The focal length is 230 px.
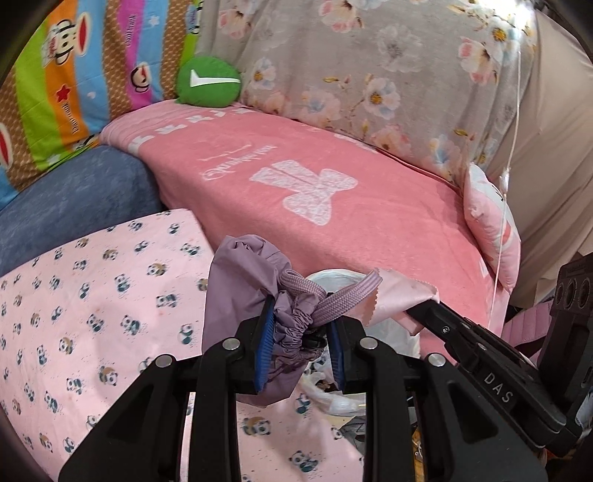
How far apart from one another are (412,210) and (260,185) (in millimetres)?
424

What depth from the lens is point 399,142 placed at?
2.715 ft

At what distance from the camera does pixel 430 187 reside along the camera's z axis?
2.471ft

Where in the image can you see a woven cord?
(340, 302)

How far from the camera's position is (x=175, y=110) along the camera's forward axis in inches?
31.19

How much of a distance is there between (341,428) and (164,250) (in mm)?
413

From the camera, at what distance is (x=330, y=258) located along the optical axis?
43.2 cm

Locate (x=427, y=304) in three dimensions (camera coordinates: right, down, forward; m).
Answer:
(0.084, 0.041, 0.132)

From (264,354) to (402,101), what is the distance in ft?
3.134

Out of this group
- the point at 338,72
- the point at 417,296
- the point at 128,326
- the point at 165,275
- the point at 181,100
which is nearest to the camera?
the point at 417,296

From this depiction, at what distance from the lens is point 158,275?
1.072 ft

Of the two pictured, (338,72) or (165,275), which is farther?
(338,72)

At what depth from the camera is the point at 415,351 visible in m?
0.321

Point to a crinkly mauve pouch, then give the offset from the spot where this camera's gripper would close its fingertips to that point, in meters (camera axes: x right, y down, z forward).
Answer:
[245,293], offset (-0.031, -0.007, -0.008)

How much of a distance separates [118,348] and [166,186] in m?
0.488

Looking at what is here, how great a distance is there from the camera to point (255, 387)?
65mm

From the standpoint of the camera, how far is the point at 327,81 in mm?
782

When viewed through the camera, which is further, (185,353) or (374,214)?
(374,214)

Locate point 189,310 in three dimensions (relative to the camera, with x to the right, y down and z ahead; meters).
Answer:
(-0.168, 0.102, 0.304)
